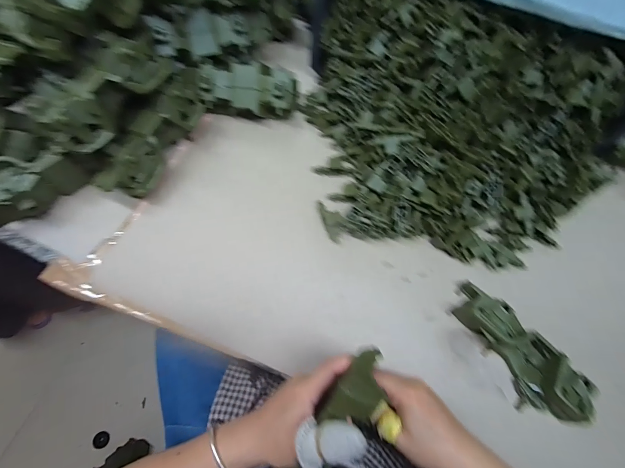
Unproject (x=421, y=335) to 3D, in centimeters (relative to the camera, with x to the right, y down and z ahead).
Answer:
(14.5, 13.4, 38.5)

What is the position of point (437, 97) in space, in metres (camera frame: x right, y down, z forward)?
(0.193, -0.211, 0.447)

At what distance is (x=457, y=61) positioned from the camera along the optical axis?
41.9cm

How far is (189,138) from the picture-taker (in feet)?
1.573

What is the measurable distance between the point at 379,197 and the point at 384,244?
0.070 m

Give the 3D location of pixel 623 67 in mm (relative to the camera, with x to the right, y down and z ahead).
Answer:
(453, -242, 422)

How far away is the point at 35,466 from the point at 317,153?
51.06 inches

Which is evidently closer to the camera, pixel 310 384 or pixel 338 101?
pixel 310 384

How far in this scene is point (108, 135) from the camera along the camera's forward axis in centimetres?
36.3

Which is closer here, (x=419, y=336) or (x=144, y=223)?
(x=419, y=336)

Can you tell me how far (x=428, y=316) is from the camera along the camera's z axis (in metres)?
0.392

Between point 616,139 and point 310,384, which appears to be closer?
point 310,384

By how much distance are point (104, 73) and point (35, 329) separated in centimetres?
114.1

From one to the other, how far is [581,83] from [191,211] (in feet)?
2.081

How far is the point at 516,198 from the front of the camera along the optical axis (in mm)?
431

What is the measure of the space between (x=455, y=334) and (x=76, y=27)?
0.599 m

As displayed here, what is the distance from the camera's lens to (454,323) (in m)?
0.388

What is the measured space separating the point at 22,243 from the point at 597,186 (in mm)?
869

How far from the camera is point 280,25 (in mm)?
530

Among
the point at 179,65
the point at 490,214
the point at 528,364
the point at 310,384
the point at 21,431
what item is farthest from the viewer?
the point at 21,431

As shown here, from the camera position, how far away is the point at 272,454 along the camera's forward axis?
10.26 inches

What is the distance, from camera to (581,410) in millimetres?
325

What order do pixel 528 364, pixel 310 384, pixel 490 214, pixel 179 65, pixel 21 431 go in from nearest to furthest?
pixel 310 384 < pixel 528 364 < pixel 490 214 < pixel 179 65 < pixel 21 431
